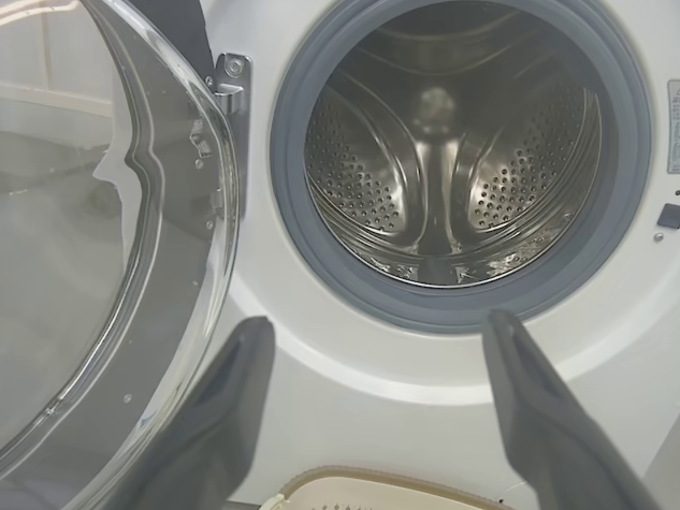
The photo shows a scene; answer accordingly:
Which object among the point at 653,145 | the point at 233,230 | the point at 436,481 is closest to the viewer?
the point at 233,230

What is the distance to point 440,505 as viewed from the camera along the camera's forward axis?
56.0 cm

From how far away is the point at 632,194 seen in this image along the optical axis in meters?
0.443

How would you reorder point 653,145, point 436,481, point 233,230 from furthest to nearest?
1. point 436,481
2. point 653,145
3. point 233,230

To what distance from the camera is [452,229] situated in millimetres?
505

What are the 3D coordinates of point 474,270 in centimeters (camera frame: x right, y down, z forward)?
(13.1, 1.6, 51.7)

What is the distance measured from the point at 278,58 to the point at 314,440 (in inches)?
15.54

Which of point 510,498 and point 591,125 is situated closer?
point 591,125

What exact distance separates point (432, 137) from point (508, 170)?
0.248ft

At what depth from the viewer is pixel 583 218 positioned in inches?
18.51

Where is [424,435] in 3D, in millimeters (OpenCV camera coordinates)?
(90, 195, 575)

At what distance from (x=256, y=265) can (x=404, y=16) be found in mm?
256

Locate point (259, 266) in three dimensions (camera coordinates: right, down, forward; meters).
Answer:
(-0.076, 0.012, 0.510)

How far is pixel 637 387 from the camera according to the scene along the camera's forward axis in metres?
0.518

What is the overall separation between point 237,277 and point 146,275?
0.160 meters

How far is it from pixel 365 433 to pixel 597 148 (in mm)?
370

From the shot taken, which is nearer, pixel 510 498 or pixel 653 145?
pixel 653 145

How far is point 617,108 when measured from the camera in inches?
16.17

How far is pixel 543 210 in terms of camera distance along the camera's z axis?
0.479 meters

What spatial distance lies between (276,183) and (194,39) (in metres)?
0.147

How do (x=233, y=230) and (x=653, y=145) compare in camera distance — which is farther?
(x=653, y=145)

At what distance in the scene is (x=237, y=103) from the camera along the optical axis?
42.6cm

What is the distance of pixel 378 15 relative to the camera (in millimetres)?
394
